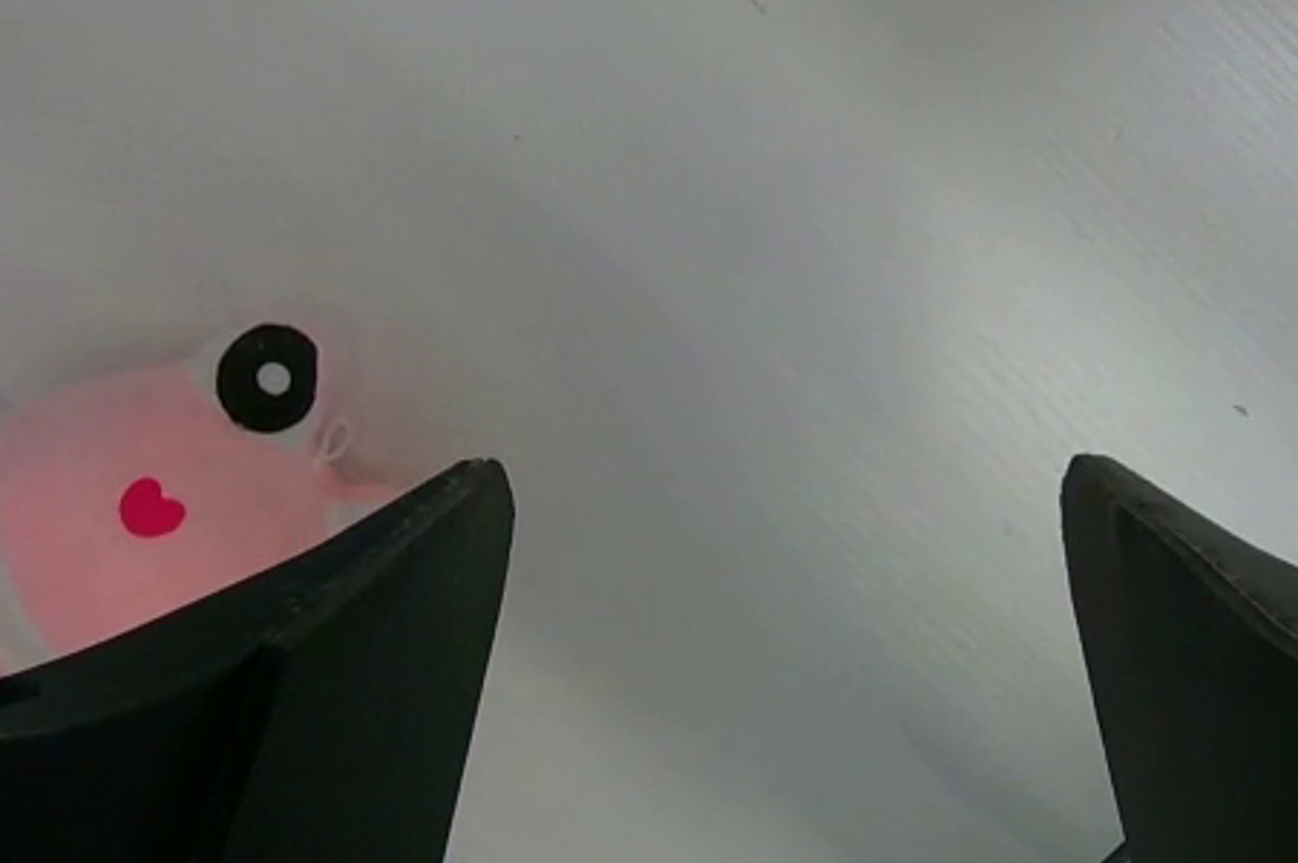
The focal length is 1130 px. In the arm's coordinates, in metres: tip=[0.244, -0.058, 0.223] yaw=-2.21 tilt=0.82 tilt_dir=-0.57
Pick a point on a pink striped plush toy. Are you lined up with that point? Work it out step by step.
Pink striped plush toy: pixel (130, 493)
Spot straight below the gripper: (837, 367)
Offset right in the image ≈ -0.178 m
Offset up in the image ≈ -0.027 m
Image right, in the arm's axes = (cos(yaw), sin(yaw)) = (cos(-2.21), sin(-2.21)) = (-0.597, -0.803)
Image up, in the arm's axes = (-sin(yaw), cos(yaw)) = (0.803, -0.597)
Move = offset right * image right + offset up * image up = -0.178 * (-0.597, -0.803) + (-0.027) * (0.803, -0.597) = (0.085, 0.159) m
Goal = tip + move = (0.244, -0.058) + (0.085, 0.159) = (0.329, 0.101) m
Distance to move = sqrt(0.085^2 + 0.159^2) = 0.180 m
Lined up (within 0.02 m)? 0.180 >= 0.02, so no
